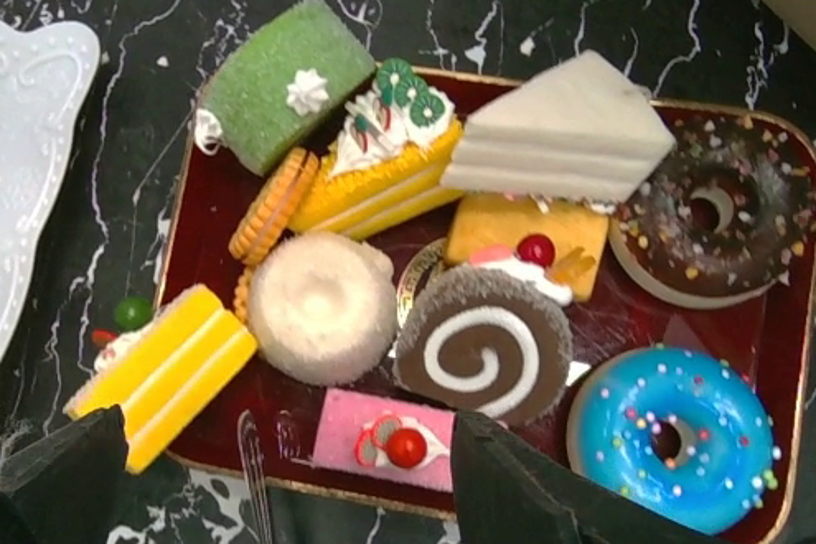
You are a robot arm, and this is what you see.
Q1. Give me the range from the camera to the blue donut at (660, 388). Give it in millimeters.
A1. 245 millimeters, roughly.

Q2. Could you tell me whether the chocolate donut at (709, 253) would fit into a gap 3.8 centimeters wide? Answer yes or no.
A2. No

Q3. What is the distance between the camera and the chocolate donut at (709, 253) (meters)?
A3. Maybe 0.25 meters.

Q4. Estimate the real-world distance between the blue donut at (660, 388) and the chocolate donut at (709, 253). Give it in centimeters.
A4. Around 5 centimeters.

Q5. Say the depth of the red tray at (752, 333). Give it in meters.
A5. About 0.27 meters.

